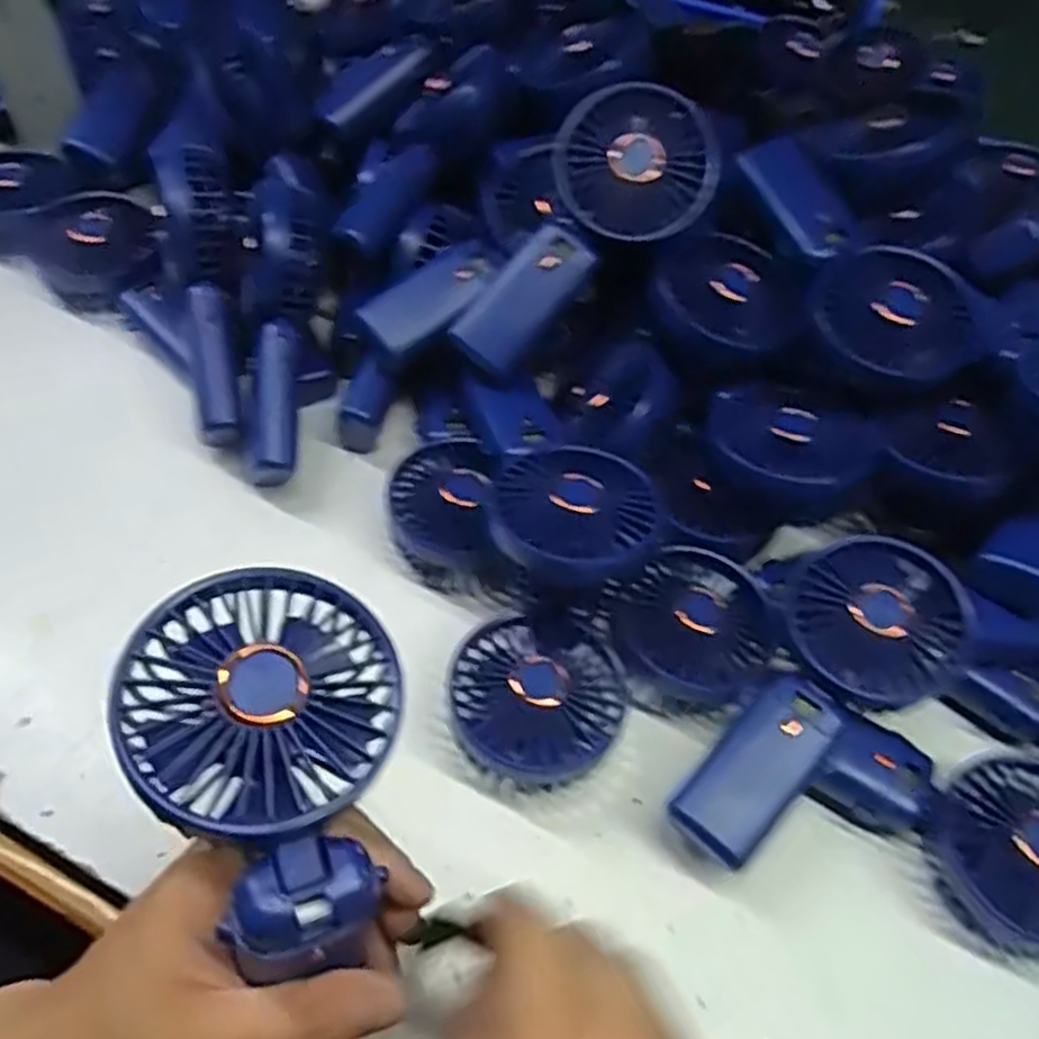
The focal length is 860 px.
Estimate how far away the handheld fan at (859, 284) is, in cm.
49.4
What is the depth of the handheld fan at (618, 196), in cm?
47.7
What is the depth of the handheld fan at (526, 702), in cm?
42.5
